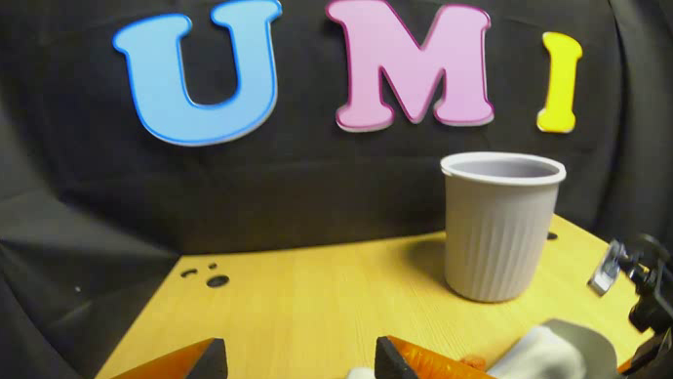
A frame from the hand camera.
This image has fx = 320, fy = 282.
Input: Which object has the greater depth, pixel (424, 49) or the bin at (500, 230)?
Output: Pixel (424, 49)
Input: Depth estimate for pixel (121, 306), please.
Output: Around 53.2 cm
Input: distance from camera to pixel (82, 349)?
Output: Around 40.9 cm
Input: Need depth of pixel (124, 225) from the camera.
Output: Around 52.5 cm
